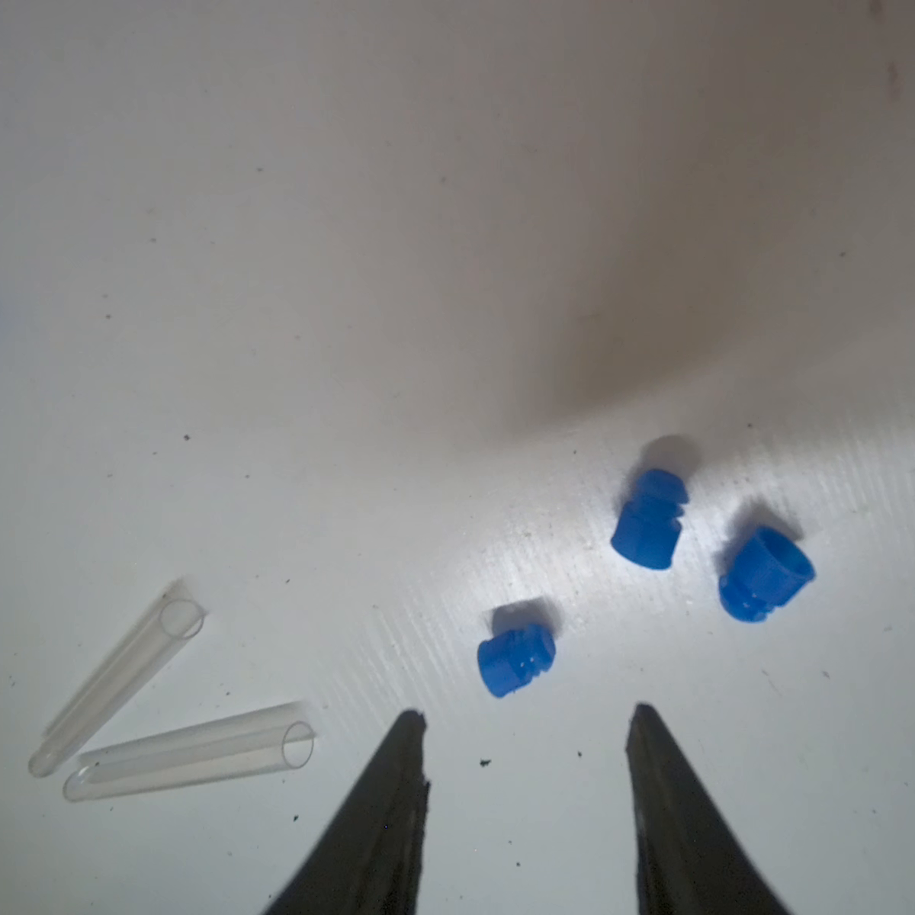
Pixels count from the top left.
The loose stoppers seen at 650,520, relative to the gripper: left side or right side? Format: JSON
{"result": "right"}
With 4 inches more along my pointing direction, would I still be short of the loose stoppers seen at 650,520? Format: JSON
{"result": false}
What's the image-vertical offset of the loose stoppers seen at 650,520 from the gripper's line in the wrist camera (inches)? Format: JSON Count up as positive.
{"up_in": 0.6}
